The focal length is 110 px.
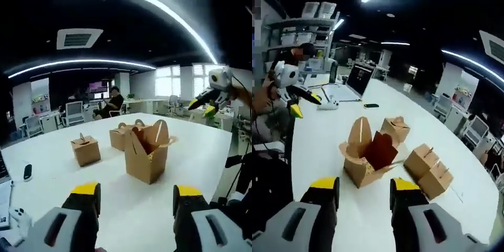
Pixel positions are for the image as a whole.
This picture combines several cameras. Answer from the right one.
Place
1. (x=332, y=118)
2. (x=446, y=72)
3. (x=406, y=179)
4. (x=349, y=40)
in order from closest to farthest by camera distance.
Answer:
(x=406, y=179) < (x=332, y=118) < (x=446, y=72) < (x=349, y=40)

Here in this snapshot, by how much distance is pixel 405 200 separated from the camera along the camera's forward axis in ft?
0.23

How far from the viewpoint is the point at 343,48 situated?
468.1cm

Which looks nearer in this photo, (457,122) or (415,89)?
(457,122)

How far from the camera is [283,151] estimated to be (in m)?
0.41

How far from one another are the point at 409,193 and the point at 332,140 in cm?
39.8

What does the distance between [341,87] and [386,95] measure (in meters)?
0.46

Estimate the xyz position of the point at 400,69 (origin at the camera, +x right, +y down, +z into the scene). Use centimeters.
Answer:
(121.6, -288.5, 511.1)

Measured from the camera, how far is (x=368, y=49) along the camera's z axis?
497.4cm

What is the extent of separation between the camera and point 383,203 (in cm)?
26.9

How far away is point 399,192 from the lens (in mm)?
81

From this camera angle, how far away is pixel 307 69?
5.241 ft

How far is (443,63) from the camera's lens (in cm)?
391.5

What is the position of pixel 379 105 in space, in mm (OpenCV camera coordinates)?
(16, -162, 857)

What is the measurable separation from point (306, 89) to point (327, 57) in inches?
76.15

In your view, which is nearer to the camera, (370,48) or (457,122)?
(457,122)

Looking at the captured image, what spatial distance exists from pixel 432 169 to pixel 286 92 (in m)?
0.53
